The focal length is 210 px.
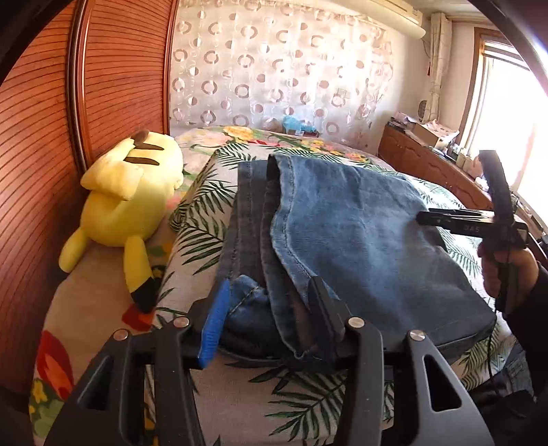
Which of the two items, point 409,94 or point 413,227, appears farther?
point 409,94

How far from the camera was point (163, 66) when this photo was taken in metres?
0.765

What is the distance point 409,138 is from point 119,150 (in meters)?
2.126

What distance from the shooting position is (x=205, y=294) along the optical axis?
0.157 meters

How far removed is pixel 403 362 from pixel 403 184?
10.05 inches

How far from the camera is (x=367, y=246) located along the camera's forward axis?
16.5 cm

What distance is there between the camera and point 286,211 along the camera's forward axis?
170 millimetres

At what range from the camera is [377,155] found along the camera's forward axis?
6.936ft

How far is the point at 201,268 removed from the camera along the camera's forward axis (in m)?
0.176

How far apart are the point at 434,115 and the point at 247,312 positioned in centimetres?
238.4

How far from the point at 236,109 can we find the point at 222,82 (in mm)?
309

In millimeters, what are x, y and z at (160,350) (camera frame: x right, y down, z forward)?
(-40, 45, 57)

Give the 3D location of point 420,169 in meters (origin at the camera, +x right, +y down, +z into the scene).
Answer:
(1.263, -0.470, 1.487)

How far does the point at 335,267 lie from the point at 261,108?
1996 millimetres

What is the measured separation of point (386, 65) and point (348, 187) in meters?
2.267

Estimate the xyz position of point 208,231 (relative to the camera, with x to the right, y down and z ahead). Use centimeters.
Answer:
(-6.8, 0.8, 21.4)

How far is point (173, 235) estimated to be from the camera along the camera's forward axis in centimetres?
47.9

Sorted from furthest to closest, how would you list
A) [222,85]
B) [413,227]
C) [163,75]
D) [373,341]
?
1. [222,85]
2. [163,75]
3. [413,227]
4. [373,341]

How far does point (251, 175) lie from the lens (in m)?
0.229

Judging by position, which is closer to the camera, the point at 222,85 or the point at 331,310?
the point at 331,310

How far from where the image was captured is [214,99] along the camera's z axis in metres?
1.692

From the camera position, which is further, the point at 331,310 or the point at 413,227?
the point at 413,227

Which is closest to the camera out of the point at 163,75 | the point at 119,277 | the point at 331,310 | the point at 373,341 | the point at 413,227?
the point at 373,341
